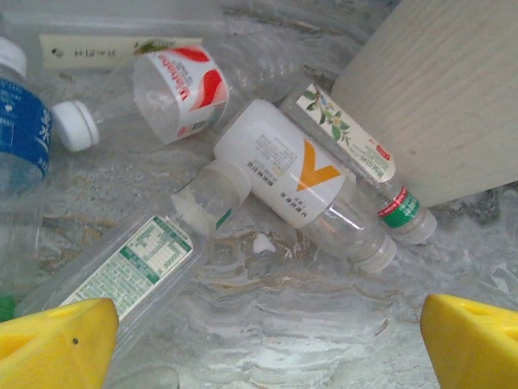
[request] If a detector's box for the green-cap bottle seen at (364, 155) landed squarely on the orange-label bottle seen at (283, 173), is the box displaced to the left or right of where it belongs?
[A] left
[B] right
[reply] [A]
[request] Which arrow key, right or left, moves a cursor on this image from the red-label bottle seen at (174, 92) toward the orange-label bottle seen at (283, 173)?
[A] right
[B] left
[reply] [A]
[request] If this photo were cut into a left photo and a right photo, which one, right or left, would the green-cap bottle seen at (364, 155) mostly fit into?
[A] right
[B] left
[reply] [A]
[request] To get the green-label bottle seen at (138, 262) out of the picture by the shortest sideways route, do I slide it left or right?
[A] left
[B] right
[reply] [A]
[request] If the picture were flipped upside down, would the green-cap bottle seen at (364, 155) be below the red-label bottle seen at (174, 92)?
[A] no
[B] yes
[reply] [A]
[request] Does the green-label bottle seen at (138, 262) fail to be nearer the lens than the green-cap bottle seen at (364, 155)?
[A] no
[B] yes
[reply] [A]
